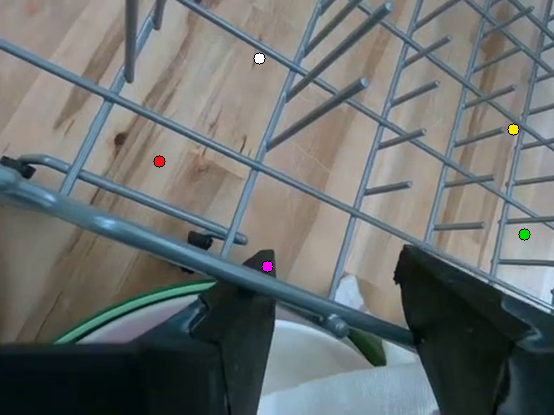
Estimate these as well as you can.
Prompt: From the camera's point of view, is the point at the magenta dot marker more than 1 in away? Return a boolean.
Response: True

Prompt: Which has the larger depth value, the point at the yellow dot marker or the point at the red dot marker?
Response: The point at the yellow dot marker

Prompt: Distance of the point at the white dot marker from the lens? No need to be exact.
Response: Approximately 9 in

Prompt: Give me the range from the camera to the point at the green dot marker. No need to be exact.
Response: Approximately 12 in

